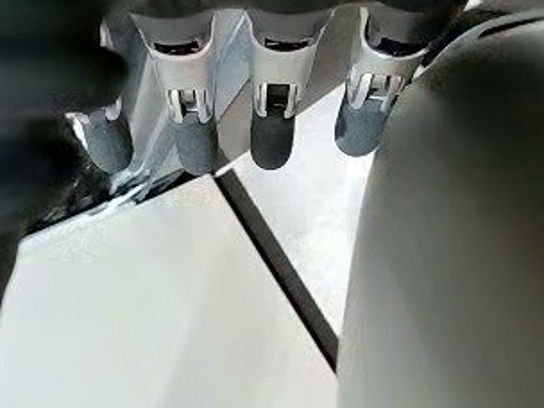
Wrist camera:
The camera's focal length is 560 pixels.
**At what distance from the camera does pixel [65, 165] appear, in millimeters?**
60 millimeters.

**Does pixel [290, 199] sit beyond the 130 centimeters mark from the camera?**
Nope.

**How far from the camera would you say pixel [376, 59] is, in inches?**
5.9 inches.

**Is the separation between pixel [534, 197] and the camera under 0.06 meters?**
Nope.

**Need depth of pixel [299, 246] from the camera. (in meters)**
0.736 meters.

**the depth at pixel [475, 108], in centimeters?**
14.2 centimeters.

